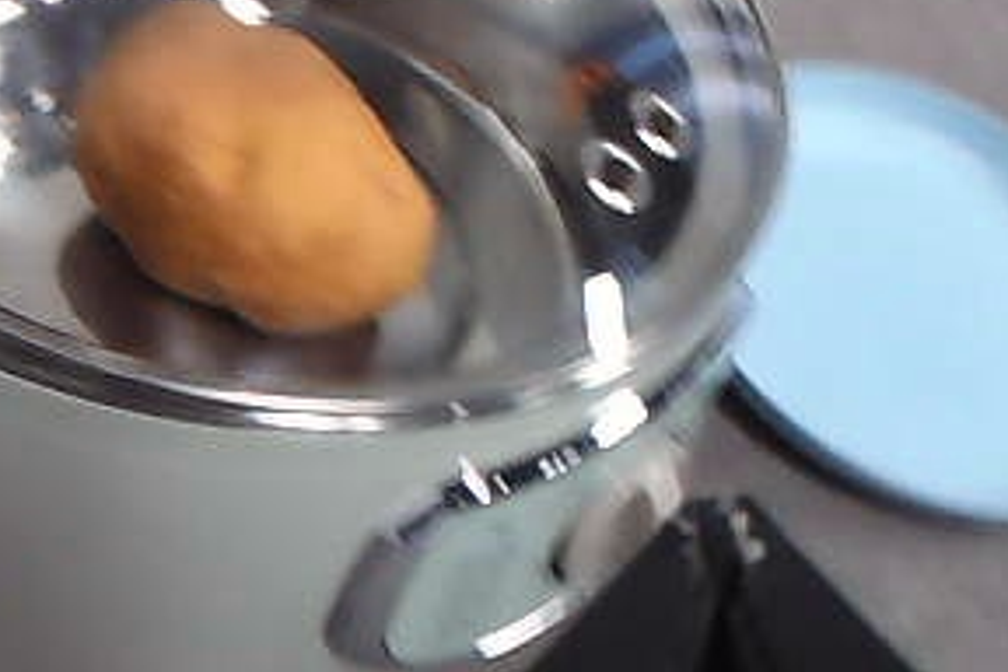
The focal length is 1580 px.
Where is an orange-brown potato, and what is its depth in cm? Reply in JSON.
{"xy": [253, 183], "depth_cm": 35.5}
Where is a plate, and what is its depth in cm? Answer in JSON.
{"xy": [960, 334], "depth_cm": 56.0}
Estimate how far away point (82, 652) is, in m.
0.321
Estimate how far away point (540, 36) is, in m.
0.443
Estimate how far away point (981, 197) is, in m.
0.615
